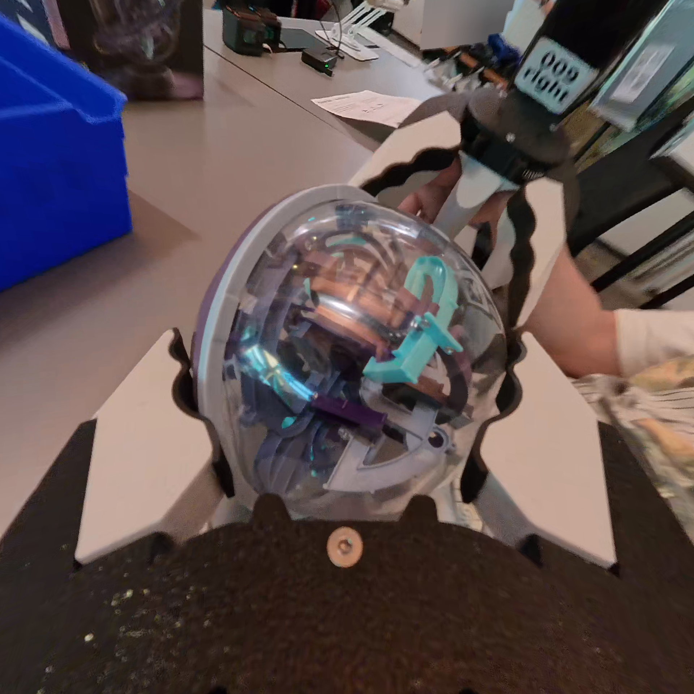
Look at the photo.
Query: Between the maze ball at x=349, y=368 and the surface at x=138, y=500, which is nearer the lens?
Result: Of the two, the surface at x=138, y=500 and the maze ball at x=349, y=368, the one nearest the camera is the surface at x=138, y=500.
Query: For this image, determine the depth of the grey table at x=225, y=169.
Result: The camera's distance to the grey table at x=225, y=169 comes out to 35.5 cm.
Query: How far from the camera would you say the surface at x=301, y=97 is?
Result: Looking through the camera, the surface at x=301, y=97 is about 57.5 cm away.
